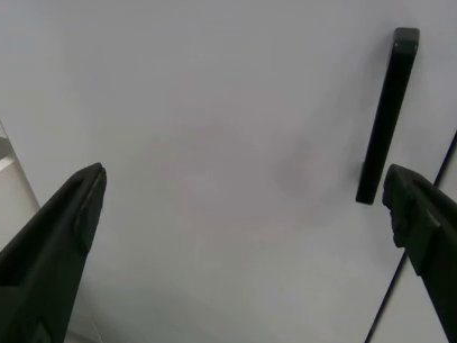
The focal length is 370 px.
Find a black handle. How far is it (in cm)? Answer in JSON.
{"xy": [404, 47], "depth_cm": 17.8}
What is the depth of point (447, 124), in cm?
20.2
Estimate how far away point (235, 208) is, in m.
0.312
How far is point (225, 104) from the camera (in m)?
0.255
